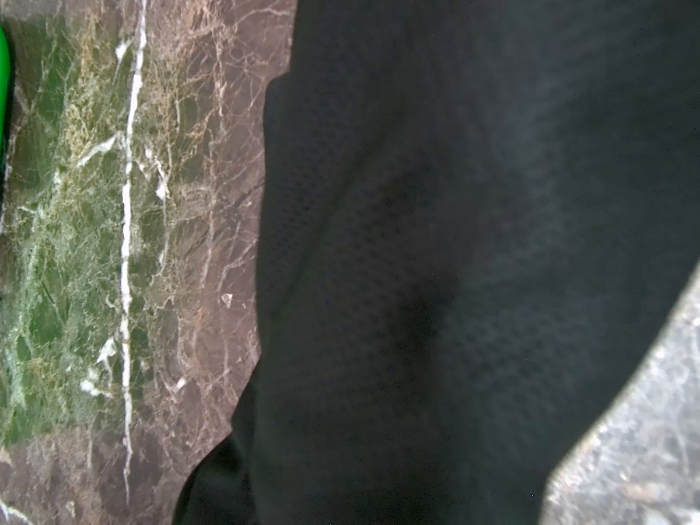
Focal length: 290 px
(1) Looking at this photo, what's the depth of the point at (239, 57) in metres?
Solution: 0.129 metres.
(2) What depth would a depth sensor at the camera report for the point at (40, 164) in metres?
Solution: 0.180 metres.
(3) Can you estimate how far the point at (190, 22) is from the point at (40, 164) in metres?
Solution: 0.127 metres.
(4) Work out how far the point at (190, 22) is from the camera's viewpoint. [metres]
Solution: 0.137 metres.
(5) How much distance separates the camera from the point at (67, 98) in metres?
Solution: 0.168 metres.
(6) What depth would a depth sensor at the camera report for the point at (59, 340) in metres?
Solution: 0.186 metres.
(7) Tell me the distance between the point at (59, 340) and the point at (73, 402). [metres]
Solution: 0.037 metres.
